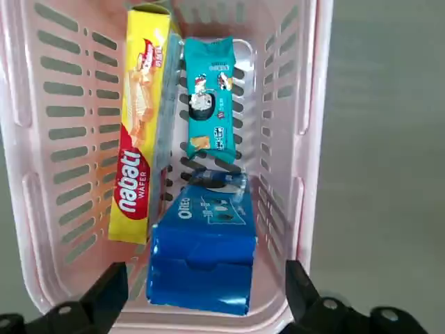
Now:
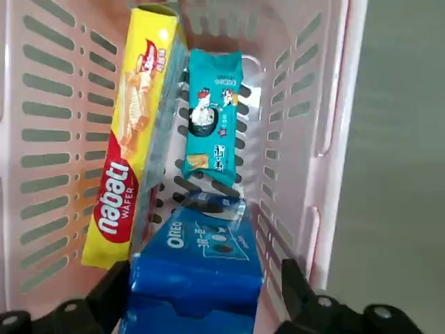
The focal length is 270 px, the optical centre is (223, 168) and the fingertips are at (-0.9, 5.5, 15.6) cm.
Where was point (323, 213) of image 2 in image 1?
[306, 183]
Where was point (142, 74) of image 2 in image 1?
[143, 71]
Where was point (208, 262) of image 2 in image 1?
[212, 228]
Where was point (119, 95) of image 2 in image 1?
[124, 91]
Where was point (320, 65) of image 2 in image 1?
[297, 54]
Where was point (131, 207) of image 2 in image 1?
[146, 188]
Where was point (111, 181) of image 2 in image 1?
[126, 168]
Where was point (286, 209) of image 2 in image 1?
[279, 180]
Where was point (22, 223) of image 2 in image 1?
[58, 209]
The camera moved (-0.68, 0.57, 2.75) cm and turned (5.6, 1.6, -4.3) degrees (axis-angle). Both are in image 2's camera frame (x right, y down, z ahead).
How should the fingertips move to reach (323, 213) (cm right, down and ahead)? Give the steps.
Same point in image 1: (306, 183)
Lens distortion: small
Without the rotation = (306, 183) rotated by (-5.6, -1.6, 4.3) degrees = (296, 215)
Parallax in x = 296 - 323 = -27 px
Pixels from centre = 296 - 223 = 73 px
Depth = (focal length * move right - pixels from centre * move ahead) / parallax = (270 * (-0.68) - 73 * 2.75) / (-27) = (-183.6 - 200.75) / (-27) = -384.35 / (-27) = 14.2 cm
Right of the camera = (x - centre x) * depth / focal length = (323 - 223) * 14.2 / 270 = 5.3 cm
Down from the camera = (y - centre y) * depth / focal length = (213 - 168) * 14.2 / 270 = 2.4 cm
From the fingertips = (right, down, depth) - fingertips = (5.3, 2.4, 14.2) - (-0.9, 5.5, 15.6) = (6.2, -3.1, -1.4) cm
Between the fingers? no
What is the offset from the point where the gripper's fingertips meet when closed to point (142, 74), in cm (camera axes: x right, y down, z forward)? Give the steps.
Same point in image 1: (143, 71)
Lens distortion: small
Without the rotation = (143, 71) rotated by (-5.6, -1.6, 4.3) degrees = (144, 93)
Parallax in y = 93 - 74 = 19 px
Pixels from centre = 93 - 168 = -75 px
Depth = (focal length * move down - pixels from centre * move ahead) / parallax = (270 * 0.57 - (-75) * 2.75) / 19 = (153.9 - (-206.25)) / 19 = 360.15 / 19 = 19.0 cm
Right of the camera = (x - centre x) * depth / focal length = (142 - 223) * 19.0 / 270 = -5.7 cm
Down from the camera = (y - centre y) * depth / focal length = (74 - 168) * 19.0 / 270 = -6.6 cm
From the fingertips = (right, down, depth) - fingertips = (-5.7, -6.6, 19.0) - (-0.9, 5.5, 15.6) = (-4.8, -12.1, 3.4) cm
Between the fingers? no
